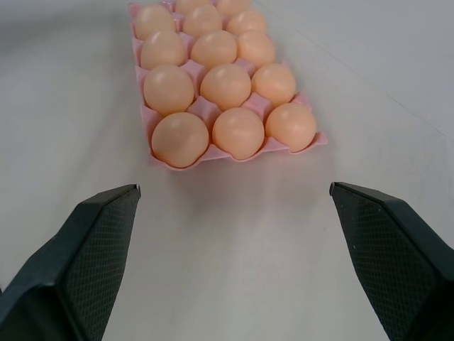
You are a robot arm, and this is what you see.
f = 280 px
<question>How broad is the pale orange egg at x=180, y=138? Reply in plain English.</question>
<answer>Around 1.4 in, I'd say.</answer>
